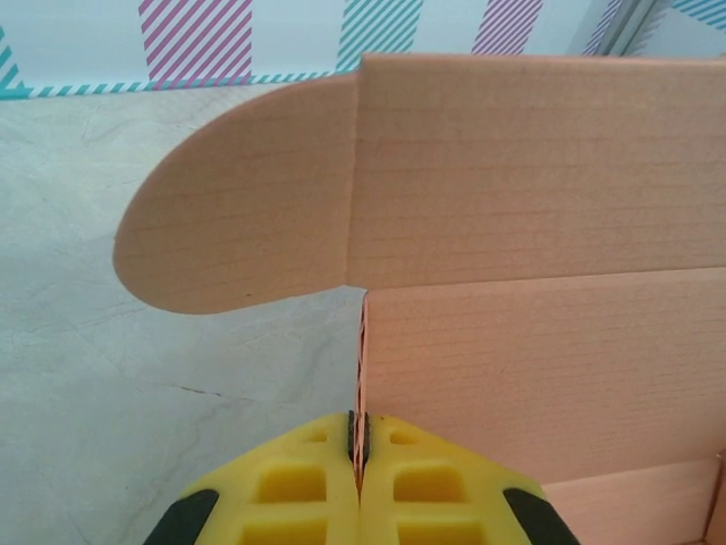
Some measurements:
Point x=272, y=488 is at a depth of 7.0 centimetres.
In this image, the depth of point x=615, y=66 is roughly 6.3 centimetres.
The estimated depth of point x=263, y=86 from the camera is 40.2 centimetres.
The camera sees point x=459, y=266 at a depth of 8.1 centimetres.
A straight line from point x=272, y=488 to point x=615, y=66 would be 8.2 centimetres long.
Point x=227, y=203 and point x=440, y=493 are 5.6 centimetres apart.
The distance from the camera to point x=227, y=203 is 6.5 centimetres.
